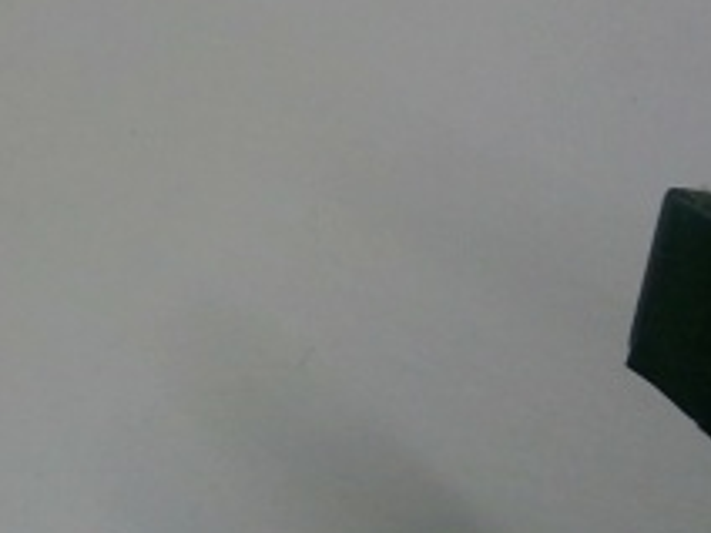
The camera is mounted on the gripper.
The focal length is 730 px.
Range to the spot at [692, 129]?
The spot at [692, 129] sits 21.0cm from the camera.
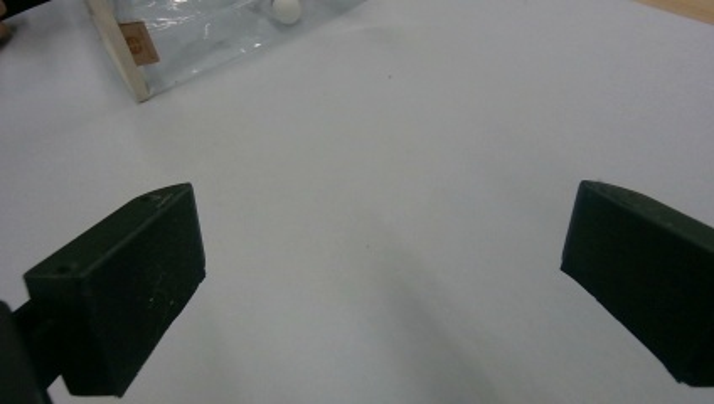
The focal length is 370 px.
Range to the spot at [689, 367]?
The spot at [689, 367] sits 6.6cm from the camera.
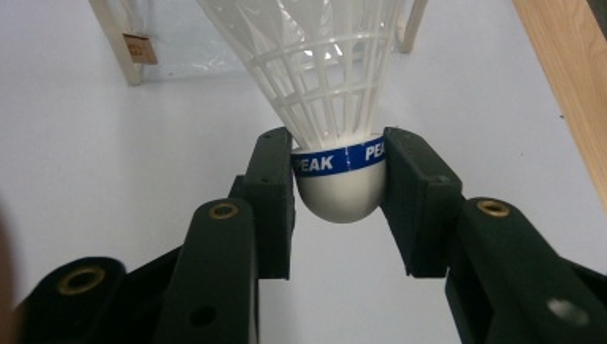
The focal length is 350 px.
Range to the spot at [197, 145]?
The spot at [197, 145] sits 28.5cm from the camera.
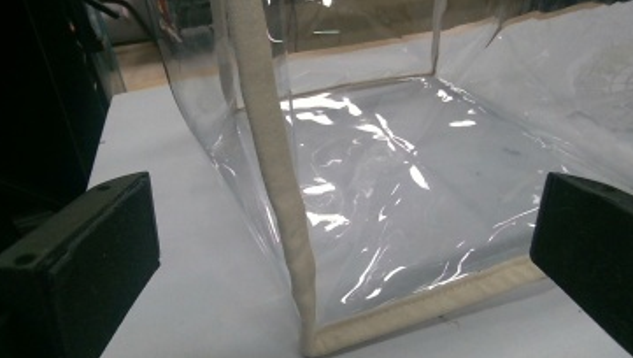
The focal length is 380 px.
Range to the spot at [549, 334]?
The spot at [549, 334] sits 14.5cm from the camera.
